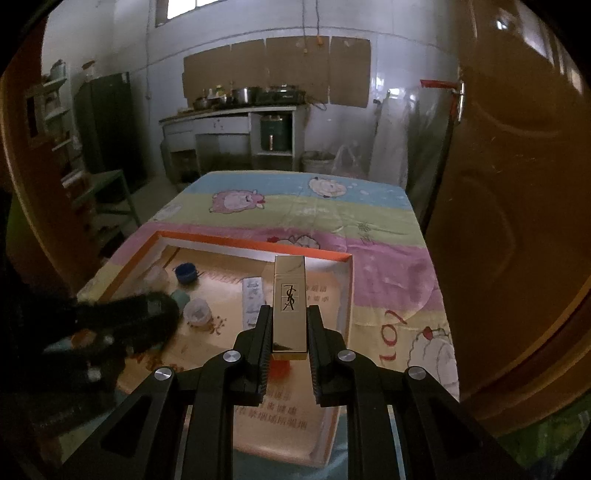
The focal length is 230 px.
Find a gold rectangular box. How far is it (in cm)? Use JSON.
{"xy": [290, 339], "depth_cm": 10.3}
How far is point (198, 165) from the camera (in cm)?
174.0
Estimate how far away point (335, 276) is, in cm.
27.6
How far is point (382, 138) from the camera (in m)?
1.14
